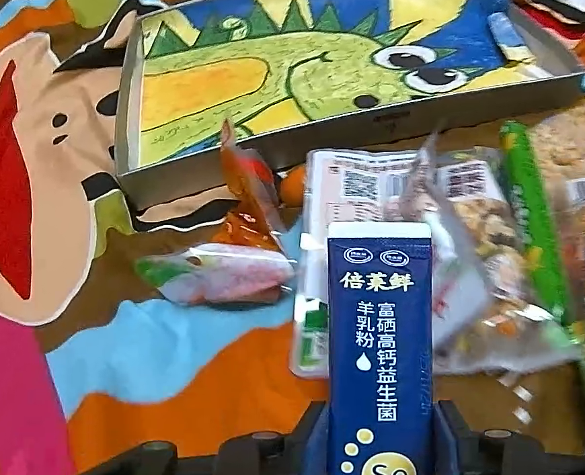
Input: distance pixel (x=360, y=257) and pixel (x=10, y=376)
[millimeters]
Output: 188 millimeters
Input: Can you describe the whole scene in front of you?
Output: A dark blue packet stands upright in the foreground, with several plastic food packages lying behind it on a colourful cartoon-patterned cloth. At the back is a shallow tray decorated with a green and yellow spiky cartoon creature.
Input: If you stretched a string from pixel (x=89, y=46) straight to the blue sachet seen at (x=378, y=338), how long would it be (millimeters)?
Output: 431 millimeters
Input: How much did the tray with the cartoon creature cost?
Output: I can't tell from the photo.
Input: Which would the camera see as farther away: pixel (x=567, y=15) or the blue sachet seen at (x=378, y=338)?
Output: Pixel (x=567, y=15)
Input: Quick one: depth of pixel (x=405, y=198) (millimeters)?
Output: 249 millimeters
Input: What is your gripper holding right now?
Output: I'm holding a narrow dark blue packet with Chinese writing on it.
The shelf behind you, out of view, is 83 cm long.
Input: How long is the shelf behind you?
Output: The shelf behind me is 83 cm long.
